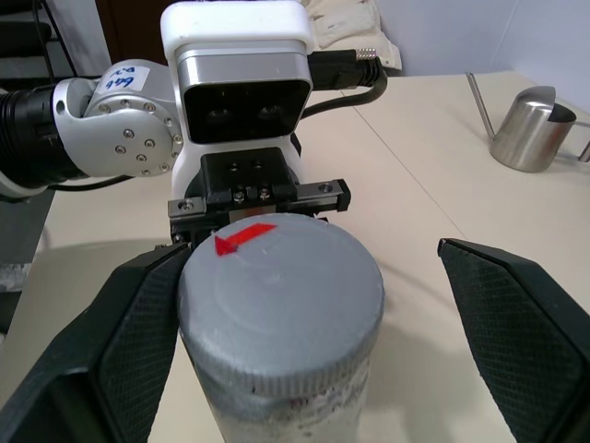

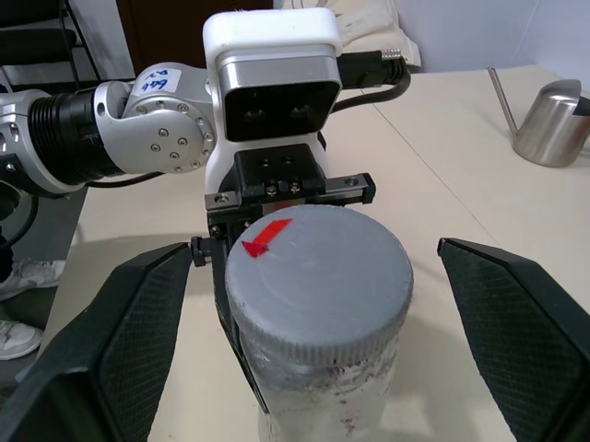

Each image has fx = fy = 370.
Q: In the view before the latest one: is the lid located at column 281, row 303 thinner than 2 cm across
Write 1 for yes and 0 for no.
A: 0
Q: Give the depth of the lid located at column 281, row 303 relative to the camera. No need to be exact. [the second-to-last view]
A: 8 cm.
